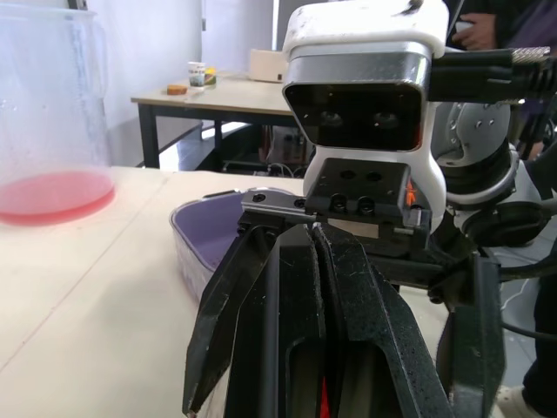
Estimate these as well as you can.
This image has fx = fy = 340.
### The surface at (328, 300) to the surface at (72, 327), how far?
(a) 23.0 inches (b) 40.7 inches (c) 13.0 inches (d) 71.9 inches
c

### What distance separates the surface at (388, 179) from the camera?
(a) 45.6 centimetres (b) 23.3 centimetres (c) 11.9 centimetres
c

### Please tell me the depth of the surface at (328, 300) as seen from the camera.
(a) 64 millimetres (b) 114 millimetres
a

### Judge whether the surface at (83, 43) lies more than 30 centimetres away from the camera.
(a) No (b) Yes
b

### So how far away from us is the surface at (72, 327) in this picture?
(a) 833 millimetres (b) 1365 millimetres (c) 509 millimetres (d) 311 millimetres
d

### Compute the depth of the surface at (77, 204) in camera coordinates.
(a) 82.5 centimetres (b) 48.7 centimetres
b

